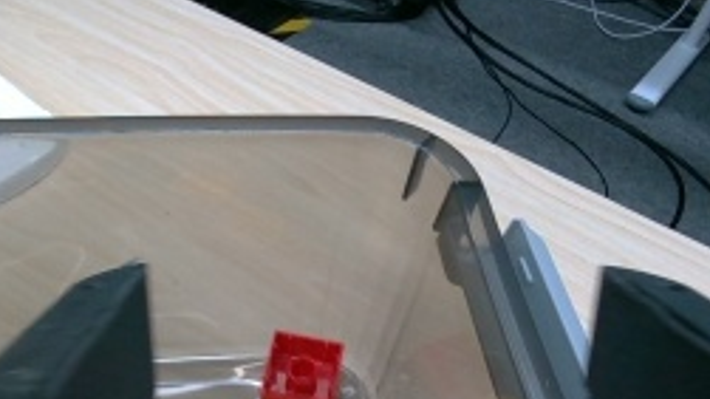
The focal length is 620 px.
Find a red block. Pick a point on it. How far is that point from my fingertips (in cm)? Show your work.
Where the fingertips would meet: at (364, 295), depth ≈ 11.2 cm
Red block: at (304, 377), depth ≈ 26.9 cm
Ahead = object depth − fingertip depth = 26.9 − 11.2 = 15.7 cm
Right of the fingertips ≈ -1.4 cm
Down from the fingertips ≈ 4.5 cm
Straight-line distance = √(ahead² + right² + down²) = √(15.7² + (-1.4)² + 4.5²) = 16.4 cm
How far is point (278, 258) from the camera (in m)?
0.251
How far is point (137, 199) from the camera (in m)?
0.226
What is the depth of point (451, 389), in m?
0.198
